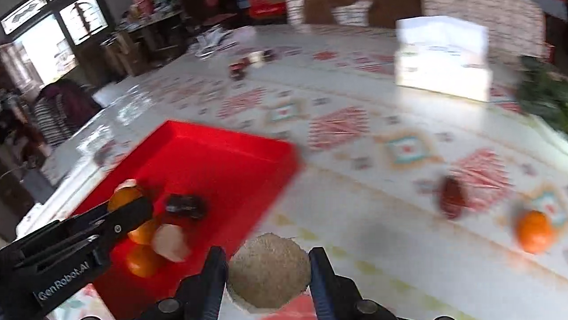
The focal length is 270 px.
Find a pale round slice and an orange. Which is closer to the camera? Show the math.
Pale round slice: pixel (269, 270), depth ≈ 10.3 cm
Orange: pixel (143, 262), depth ≈ 22.3 cm
Comparison: 10.3 < 22.3
Answer: pale round slice
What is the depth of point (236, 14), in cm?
294.5
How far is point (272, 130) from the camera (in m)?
0.35
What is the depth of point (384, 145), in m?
0.28
